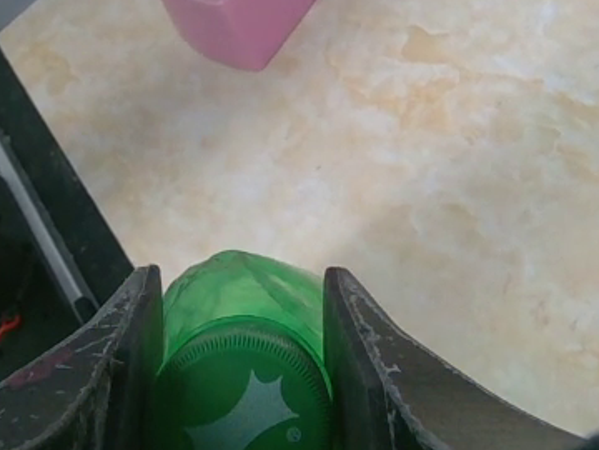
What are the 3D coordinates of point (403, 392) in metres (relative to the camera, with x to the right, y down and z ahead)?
(0.012, 0.019, 0.086)

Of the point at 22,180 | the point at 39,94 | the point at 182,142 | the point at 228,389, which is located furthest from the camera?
the point at 39,94

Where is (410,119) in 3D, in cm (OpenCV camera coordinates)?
(7.0, -6.7, 45.7)

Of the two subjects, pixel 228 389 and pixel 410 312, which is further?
pixel 410 312

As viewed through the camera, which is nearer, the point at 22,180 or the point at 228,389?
the point at 228,389

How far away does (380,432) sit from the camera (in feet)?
0.283

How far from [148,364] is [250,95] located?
1.355 feet

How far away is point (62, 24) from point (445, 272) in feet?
1.343

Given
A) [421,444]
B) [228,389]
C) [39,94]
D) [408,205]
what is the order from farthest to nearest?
[39,94]
[408,205]
[228,389]
[421,444]

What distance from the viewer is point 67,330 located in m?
0.472

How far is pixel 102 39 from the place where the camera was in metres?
0.590

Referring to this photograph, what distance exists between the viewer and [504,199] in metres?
0.415

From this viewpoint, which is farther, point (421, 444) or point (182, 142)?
point (182, 142)

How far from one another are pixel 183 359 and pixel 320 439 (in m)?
0.024

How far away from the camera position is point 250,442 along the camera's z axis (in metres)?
0.111

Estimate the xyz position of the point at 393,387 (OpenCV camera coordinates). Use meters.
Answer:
(0.011, 0.019, 0.087)

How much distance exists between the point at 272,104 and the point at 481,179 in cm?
15.7

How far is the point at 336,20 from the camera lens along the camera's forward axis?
1.672ft

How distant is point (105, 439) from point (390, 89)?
41.3 centimetres

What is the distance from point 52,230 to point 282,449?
1.487ft

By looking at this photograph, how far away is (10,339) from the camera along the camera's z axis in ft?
1.584

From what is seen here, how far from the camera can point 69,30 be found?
0.609 metres

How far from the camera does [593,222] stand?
0.393 metres
